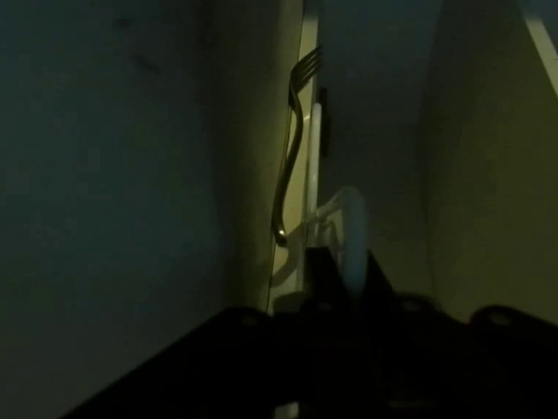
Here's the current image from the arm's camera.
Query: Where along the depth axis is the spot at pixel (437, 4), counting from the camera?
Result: The camera is 81.6 cm from the spot at pixel (437, 4).
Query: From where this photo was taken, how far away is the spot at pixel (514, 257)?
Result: It's about 46.3 cm away.
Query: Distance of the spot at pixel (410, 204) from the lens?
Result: Maybe 87.6 cm.
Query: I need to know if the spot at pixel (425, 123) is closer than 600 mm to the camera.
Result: no
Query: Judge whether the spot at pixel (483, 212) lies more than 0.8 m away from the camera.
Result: no
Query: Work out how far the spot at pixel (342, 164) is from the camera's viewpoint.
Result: Maybe 94.2 cm.
